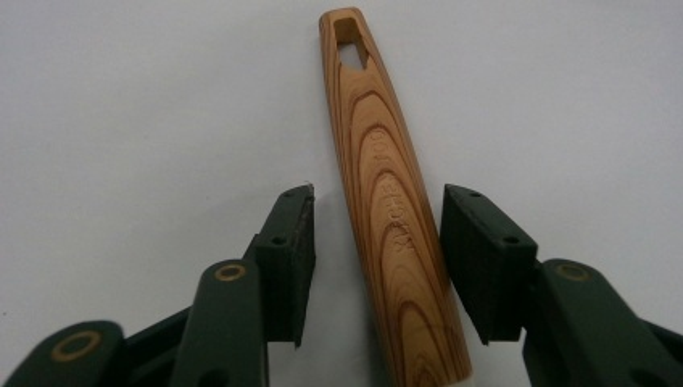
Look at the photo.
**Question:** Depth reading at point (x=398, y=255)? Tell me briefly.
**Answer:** About 9.1 cm.

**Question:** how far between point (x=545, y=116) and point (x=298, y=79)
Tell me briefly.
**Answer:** 8.7 cm

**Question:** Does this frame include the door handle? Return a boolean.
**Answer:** False

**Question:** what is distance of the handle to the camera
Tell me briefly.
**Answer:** Somewhere near 9.8 cm.

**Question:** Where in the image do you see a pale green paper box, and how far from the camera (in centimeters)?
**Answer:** I can't find the pale green paper box in this picture.

